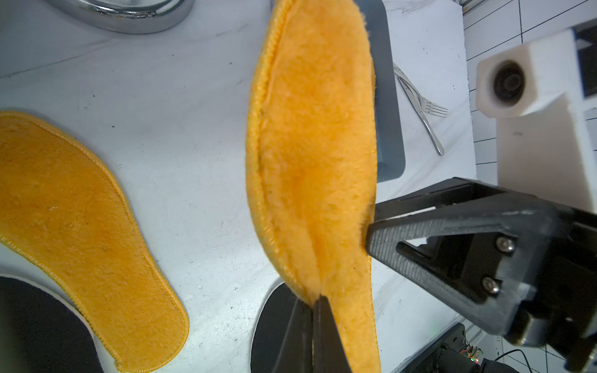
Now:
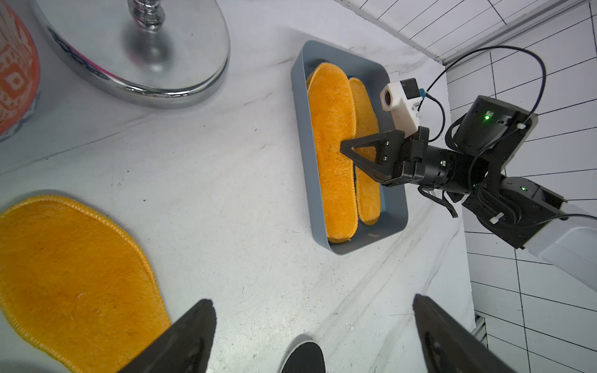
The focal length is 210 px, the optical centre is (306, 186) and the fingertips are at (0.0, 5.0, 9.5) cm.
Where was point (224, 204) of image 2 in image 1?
[198, 138]
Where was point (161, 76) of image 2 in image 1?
out of view
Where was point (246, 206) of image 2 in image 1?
[222, 142]
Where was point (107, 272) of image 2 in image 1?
[77, 190]
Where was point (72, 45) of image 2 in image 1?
out of view
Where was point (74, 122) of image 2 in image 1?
[32, 41]
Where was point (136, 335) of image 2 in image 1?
[111, 252]
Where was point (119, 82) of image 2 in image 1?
[82, 1]
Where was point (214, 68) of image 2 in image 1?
out of view
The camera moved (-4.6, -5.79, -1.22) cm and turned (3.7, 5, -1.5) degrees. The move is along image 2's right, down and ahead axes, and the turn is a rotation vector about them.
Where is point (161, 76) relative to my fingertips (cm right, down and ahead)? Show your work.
Match in image 1: out of view, so can't triangulate
Depth by eye: about 19.3 cm
Right of the camera: about -13.4 cm
Down from the camera: about -9.5 cm
Offset = (right, down, depth) - fingertips = (-13.4, -9.5, 19.3) - (0.0, 5.0, 9.5) = (-13.4, -14.5, 9.8) cm
Would the fingertips close on that exact spot? no
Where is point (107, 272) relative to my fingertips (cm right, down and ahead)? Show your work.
Match in image 1: (77, 190)
Lens distortion: small
Without the rotation = (77, 190) rotated by (-3.7, -5, 1.5) degrees = (32, 198)
Disparity in x = 32 - 107 = -75 px
Pixels from centre = 32 - 306 = -274 px
Depth = (focal length * move right - pixels from centre * move ahead) / disparity = (210 * (-4.6) - (-274) * (-1.22)) / (-75) = (-966 - 334.28) / (-75) = -1300.28 / (-75) = 17.3 cm
Right of the camera: about -16.5 cm
Down from the camera: about 6.7 cm
Offset = (right, down, depth) - fingertips = (-16.5, 6.7, 17.3) - (0.0, 5.0, 9.5) = (-16.5, 1.7, 7.8) cm
Would the fingertips close on that exact spot? no
